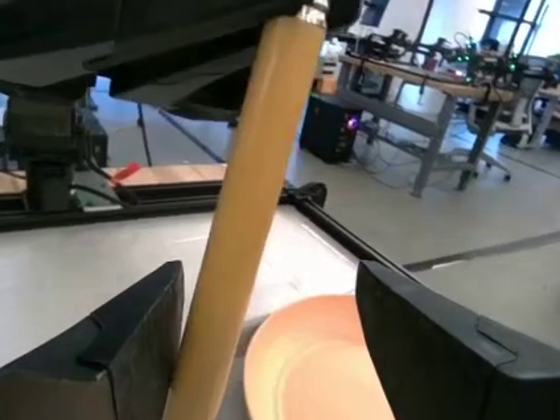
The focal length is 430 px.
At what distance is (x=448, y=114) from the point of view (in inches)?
127.74

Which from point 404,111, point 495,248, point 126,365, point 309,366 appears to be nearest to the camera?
point 126,365

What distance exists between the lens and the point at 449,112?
3.237 meters

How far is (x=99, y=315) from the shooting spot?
7.3 centimetres

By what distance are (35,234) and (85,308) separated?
157 millimetres

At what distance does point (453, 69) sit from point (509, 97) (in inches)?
18.52

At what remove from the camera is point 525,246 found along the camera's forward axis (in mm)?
2910

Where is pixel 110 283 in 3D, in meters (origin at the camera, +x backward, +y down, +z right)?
(-0.438, 0.078, -0.180)

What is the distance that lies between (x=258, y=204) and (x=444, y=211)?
331.7 cm

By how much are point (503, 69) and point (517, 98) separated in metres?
0.359

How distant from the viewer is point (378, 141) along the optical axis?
4221mm

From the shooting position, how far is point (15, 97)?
40.9 centimetres

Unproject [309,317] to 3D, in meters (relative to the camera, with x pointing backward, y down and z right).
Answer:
(-0.411, 0.102, 0.027)

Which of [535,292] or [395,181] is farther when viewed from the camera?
[395,181]

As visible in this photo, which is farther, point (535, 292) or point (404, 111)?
point (404, 111)

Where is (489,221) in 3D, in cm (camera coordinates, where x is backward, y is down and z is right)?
(-318.0, 8.1, 147.7)

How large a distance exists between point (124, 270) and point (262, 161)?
1.409 ft

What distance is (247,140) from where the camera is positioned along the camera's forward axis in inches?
2.95

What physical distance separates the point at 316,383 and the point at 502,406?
0.325m

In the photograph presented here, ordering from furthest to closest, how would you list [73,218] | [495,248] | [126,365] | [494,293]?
[495,248]
[494,293]
[73,218]
[126,365]

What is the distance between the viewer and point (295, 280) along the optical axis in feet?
1.684

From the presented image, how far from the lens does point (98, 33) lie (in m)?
0.079
